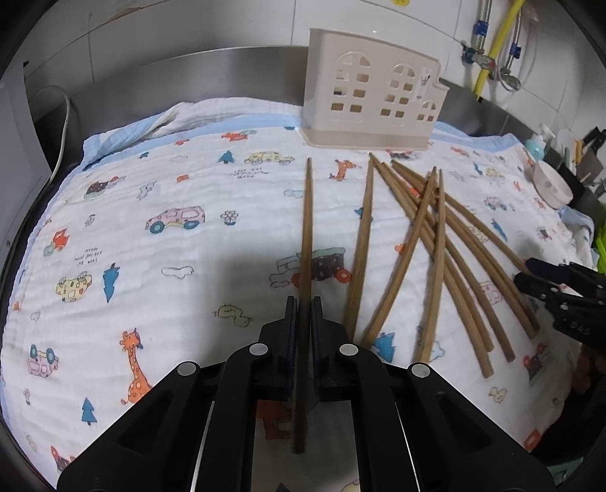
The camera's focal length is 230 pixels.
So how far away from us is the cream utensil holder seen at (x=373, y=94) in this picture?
Around 212 mm.
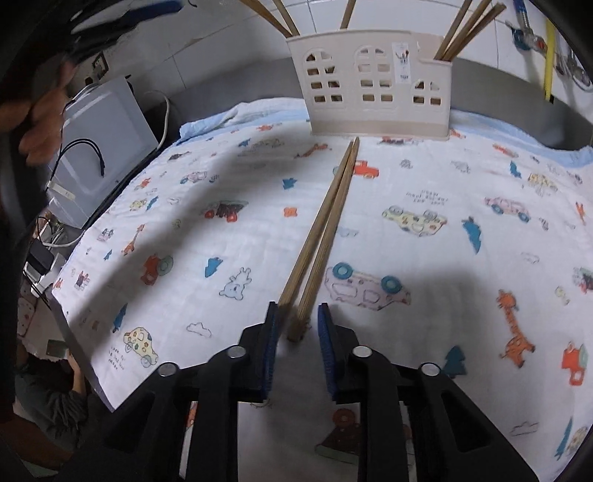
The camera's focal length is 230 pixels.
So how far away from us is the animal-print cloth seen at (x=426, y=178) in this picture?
Around 180 mm.
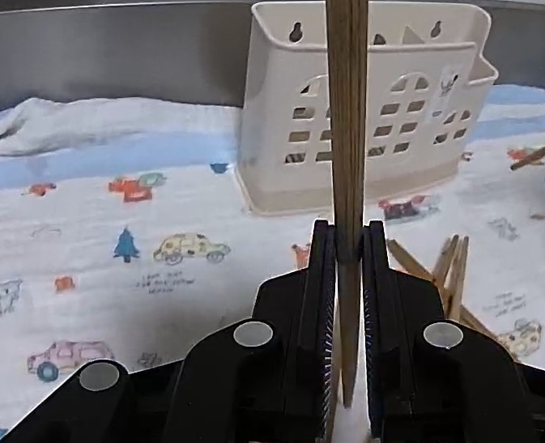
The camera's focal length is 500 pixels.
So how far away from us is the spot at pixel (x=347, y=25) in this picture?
Around 79 mm.
